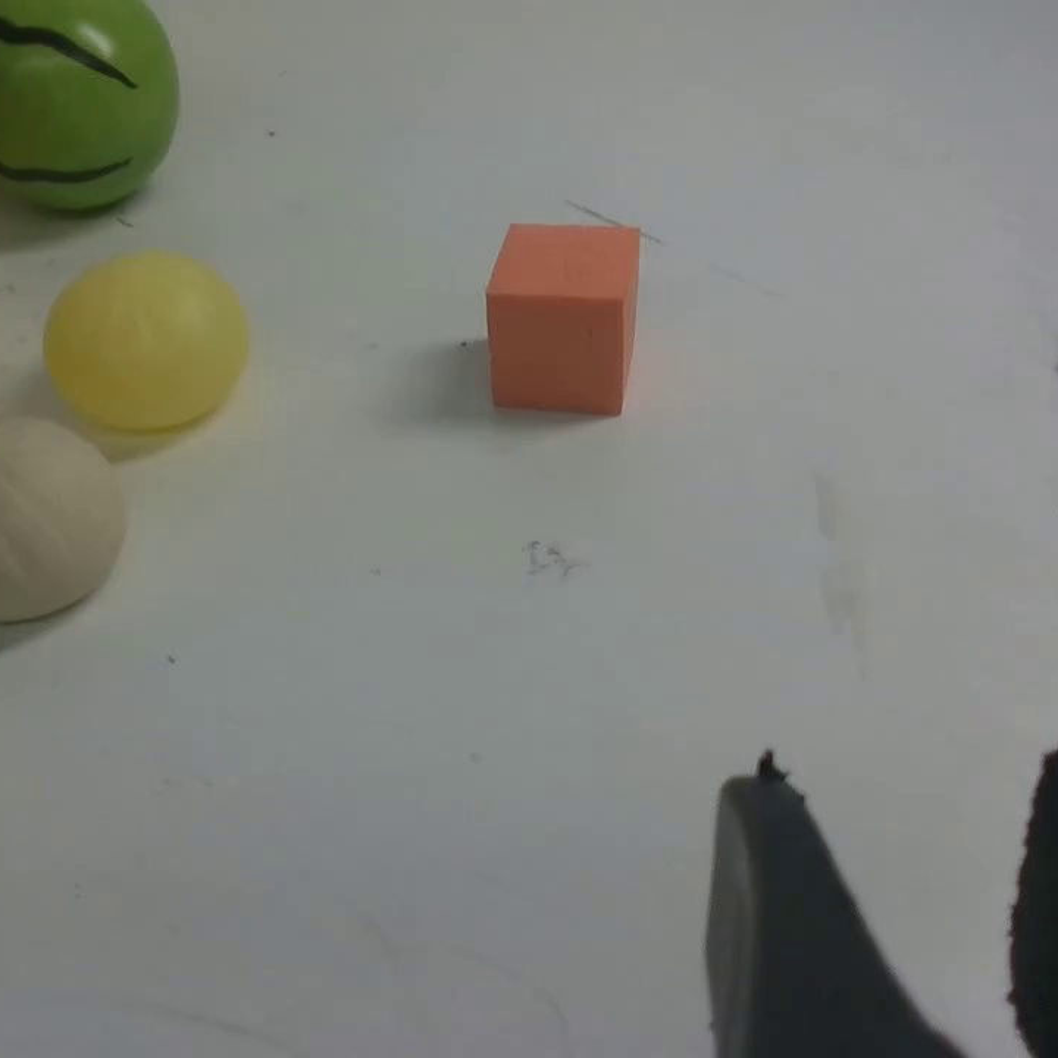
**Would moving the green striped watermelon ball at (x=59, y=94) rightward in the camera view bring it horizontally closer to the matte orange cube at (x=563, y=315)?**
Yes.

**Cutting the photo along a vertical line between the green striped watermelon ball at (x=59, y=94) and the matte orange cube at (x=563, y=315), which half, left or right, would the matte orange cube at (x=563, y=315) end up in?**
Right.

